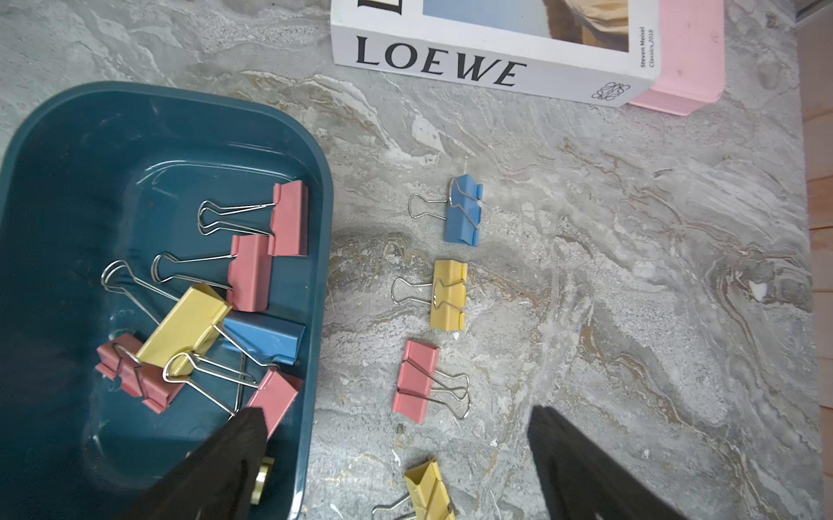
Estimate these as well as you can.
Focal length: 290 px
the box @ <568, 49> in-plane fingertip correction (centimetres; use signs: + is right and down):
(+13.4, -12.3)
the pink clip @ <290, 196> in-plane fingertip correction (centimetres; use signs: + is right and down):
(-8.1, -3.0)
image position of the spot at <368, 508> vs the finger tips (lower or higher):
lower
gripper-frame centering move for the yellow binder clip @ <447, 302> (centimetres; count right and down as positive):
(+3.4, +4.0)
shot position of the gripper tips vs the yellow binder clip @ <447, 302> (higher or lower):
lower
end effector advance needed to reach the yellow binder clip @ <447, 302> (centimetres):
12.2
